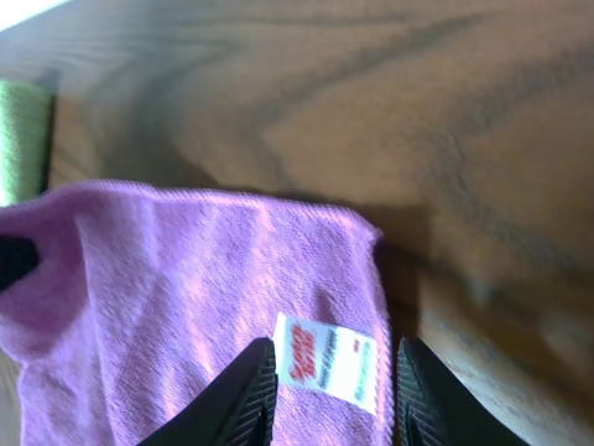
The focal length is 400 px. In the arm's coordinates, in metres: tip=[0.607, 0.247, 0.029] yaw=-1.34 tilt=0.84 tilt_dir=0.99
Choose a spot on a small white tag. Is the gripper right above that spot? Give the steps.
Small white tag: pixel (327, 354)
Going straight down, the gripper lands at: (396, 351)
Offset right in the image ≈ -0.026 m
Offset up in the image ≈ -0.004 m
Image right, in the arm's axes = (cos(yaw), sin(yaw)) = (cos(-1.34), sin(-1.34)) = (0.229, -0.973)
Image up, in the arm's axes = (-sin(yaw), cos(yaw)) = (0.973, 0.229)
Move = offset right × image right + offset up × image up = -0.026 × (0.229, -0.973) + (-0.004) × (0.973, 0.229) = (-0.010, 0.024) m
Target = tip + move = (0.607, 0.247) + (-0.010, 0.024) = (0.597, 0.271) m
Distance to move = √((-0.010)² + 0.024²) = 0.026 m
Lined up (within 0.02 m)? 0.026 ≥ 0.02, so no
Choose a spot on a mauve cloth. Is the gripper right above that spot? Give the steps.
Mauve cloth: pixel (170, 273)
Going straight down, the gripper lands at: (396, 351)
Offset right in the image ≈ -0.121 m
Offset up in the image ≈ 0.023 m
Image right, in the arm's axes = (cos(yaw), sin(yaw)) = (cos(-1.34), sin(-1.34)) = (0.229, -0.973)
Image up, in the arm's axes = (-sin(yaw), cos(yaw)) = (0.973, 0.229)
Move = offset right × image right + offset up × image up = -0.121 × (0.229, -0.973) + 0.023 × (0.973, 0.229) = (-0.005, 0.123) m
Target = tip + move = (0.607, 0.247) + (-0.005, 0.123) = (0.602, 0.370) m
Distance to move = √((-0.005)² + 0.123²) = 0.123 m
Lined up (within 0.02 m)? 0.123 ≥ 0.02, so no
